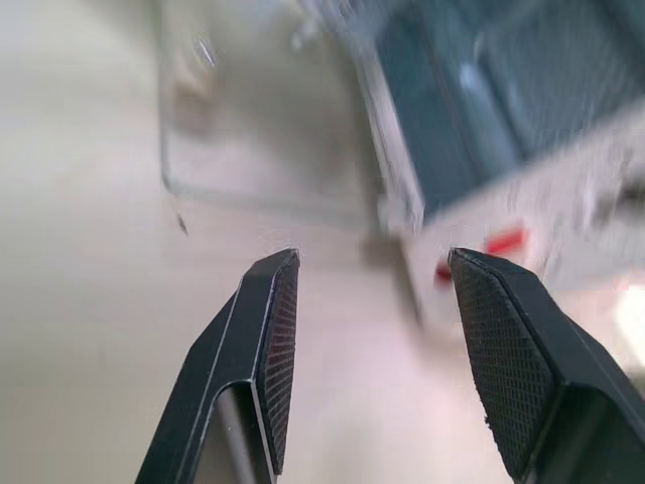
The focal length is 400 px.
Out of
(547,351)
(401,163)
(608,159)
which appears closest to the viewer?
(547,351)

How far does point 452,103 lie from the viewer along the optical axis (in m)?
0.231

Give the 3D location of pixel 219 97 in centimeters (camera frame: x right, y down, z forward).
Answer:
(-5.9, -8.6, 23.7)

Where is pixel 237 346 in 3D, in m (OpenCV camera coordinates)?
(-0.013, 0.017, 0.065)

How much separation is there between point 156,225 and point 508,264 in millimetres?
145

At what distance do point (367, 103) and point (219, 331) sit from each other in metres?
0.240

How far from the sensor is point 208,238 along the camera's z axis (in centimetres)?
19.0

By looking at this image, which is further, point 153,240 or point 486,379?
point 153,240

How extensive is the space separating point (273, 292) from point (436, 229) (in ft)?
0.557

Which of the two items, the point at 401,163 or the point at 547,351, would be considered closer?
the point at 547,351

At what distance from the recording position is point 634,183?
156 millimetres

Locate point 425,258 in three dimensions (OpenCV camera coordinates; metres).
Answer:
(0.061, 0.010, 0.226)

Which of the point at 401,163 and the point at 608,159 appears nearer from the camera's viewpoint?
the point at 608,159

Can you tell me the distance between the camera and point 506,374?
0.231 ft

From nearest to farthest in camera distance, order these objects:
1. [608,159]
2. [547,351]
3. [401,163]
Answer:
[547,351] < [608,159] < [401,163]

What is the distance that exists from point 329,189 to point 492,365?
20.2 centimetres

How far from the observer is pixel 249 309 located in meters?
0.071

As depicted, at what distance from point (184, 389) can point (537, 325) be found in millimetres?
57

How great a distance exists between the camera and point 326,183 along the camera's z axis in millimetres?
268

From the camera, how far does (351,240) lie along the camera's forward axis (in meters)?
0.260

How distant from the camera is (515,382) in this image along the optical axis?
0.067 meters

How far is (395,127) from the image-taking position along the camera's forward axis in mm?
255

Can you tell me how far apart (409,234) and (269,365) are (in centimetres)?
18.3
